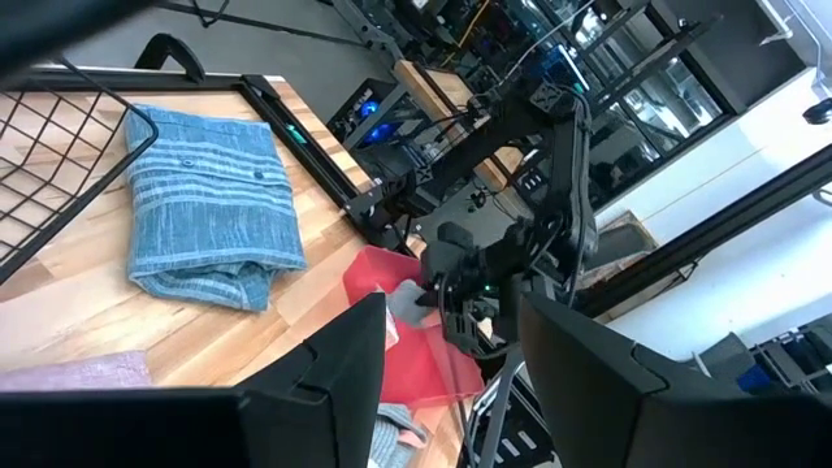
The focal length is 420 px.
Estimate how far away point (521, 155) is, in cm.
242.7
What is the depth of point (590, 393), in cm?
7.2
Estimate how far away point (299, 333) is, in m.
0.564
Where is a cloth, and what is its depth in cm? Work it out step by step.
Position in the image: (215, 242)
Edge pixels: (133, 198), (296, 222)
Span in pixels = √((296 − 133)² + (222 − 198)²) = 165 px
True span ≈ 20.1 cm
Depth = focal length × true span / span in pixels = 420 × 20.1 / 165 = 51.2 cm
